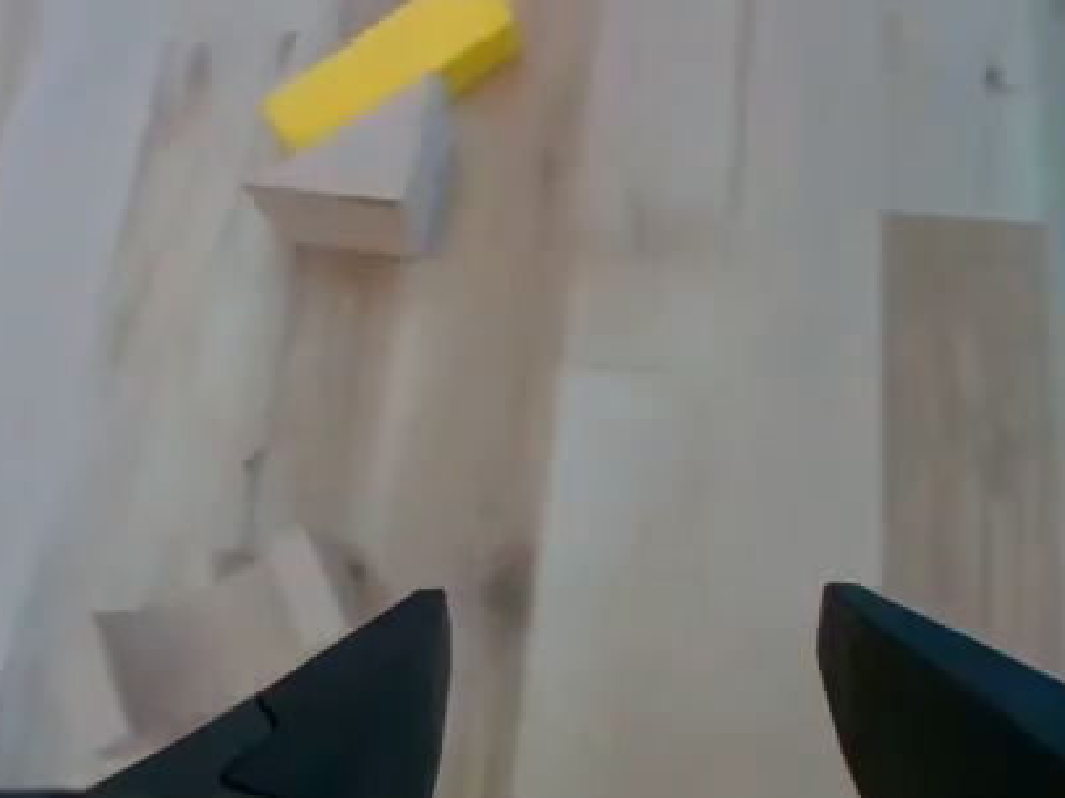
how long is the wood block at 351,194 actually, not in the image
[a] 3 centimetres
[b] 10 centimetres
[c] 1 centimetre
[d] 5 centimetres
Answer:
[d]
With the gripper opened to 2 centimetres, will the wood block at 351,194 fit between the fingers?
[a] Yes
[b] No
Answer:
[b]
